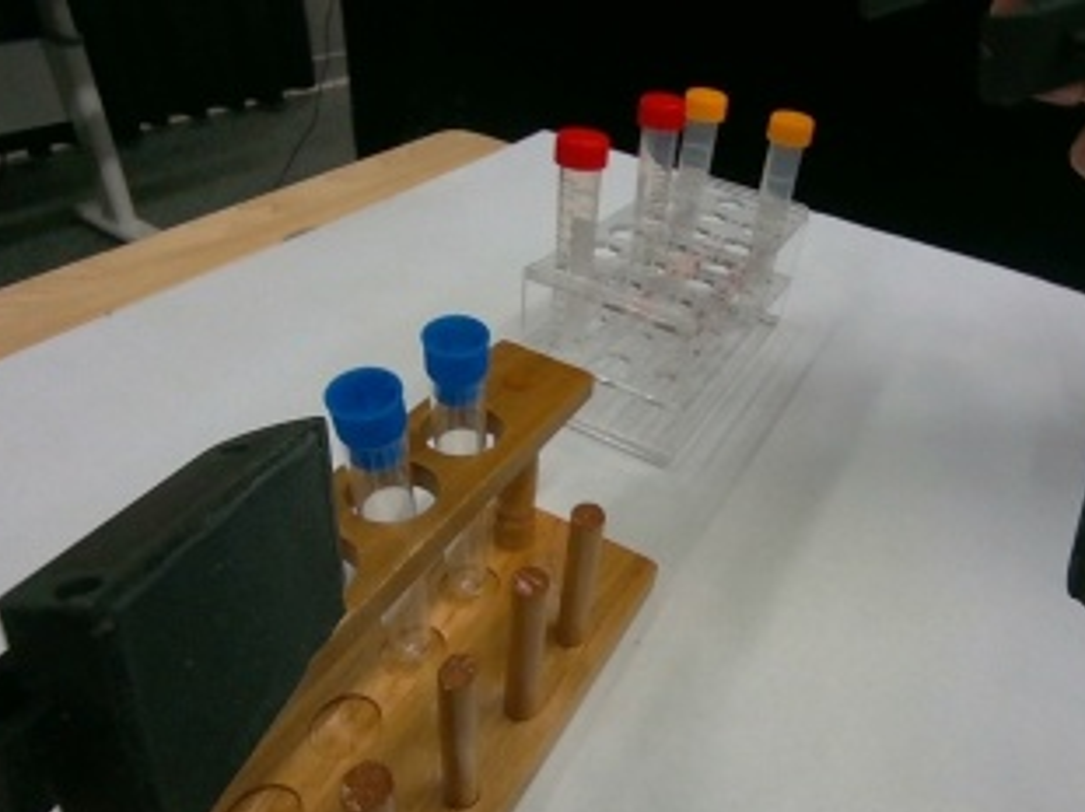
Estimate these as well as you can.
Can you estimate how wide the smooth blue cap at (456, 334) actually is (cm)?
1.4 centimetres
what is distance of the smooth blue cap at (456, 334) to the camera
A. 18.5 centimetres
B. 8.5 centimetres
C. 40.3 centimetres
A.
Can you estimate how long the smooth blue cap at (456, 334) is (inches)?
0.8 inches
